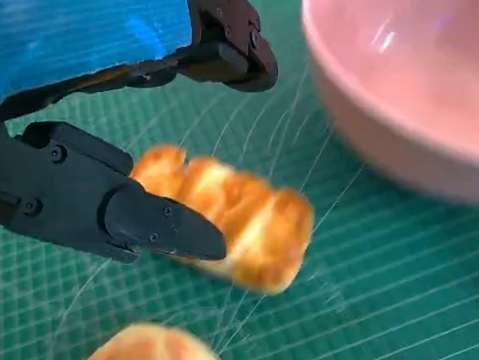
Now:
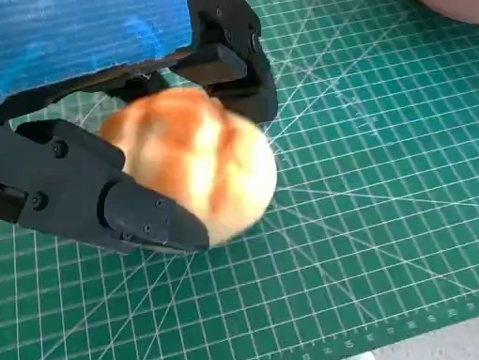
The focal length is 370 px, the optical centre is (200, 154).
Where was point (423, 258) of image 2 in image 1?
out of view
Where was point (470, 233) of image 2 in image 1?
out of view
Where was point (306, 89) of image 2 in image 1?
hidden
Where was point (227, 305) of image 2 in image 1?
out of view
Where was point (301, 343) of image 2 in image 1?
out of view
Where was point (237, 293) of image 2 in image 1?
out of view
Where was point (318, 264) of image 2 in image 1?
out of view
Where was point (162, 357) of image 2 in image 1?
out of view
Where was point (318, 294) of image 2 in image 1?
out of view
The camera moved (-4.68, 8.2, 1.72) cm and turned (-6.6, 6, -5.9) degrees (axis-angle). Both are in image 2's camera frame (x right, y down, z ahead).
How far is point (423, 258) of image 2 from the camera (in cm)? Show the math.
Match in image 1: out of view, so can't triangulate
Estimated depth ~ 17.0 cm
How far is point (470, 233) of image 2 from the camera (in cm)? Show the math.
Match in image 1: out of view, so can't triangulate
Estimated depth ~ 17.5 cm
